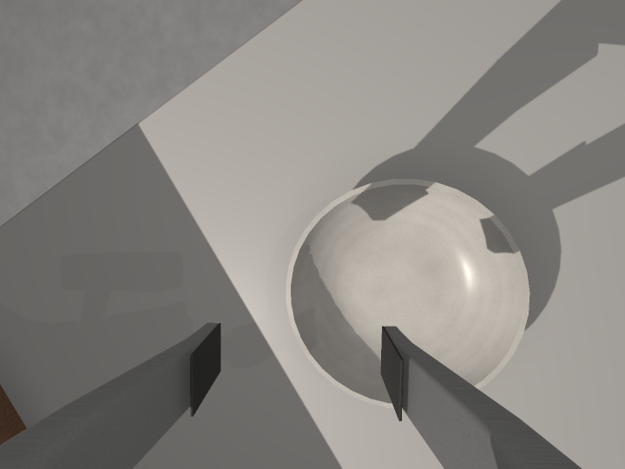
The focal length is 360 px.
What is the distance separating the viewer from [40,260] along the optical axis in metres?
0.28

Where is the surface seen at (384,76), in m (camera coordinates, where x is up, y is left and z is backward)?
(0.097, -0.044, -0.220)

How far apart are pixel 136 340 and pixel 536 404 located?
0.28m

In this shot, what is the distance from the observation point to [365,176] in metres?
0.23

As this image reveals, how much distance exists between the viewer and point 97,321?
0.28 meters

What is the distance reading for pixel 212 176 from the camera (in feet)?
0.81

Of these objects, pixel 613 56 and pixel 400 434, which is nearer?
pixel 613 56

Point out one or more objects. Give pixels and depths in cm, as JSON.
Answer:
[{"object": "bowl", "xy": [406, 282], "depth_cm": 22.7}]

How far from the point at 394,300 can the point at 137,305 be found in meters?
0.19

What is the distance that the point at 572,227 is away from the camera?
21.1cm

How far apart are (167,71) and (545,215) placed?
118.0 centimetres

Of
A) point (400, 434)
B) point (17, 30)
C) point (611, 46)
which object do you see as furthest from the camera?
point (17, 30)

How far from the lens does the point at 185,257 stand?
256mm

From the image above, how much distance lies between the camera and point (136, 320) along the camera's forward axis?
269 millimetres

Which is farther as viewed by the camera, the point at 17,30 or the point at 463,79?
the point at 17,30

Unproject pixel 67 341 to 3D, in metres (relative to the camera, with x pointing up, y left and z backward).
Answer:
(-0.085, 0.194, -0.282)

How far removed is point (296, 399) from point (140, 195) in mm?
184

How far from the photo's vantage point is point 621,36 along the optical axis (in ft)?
0.64
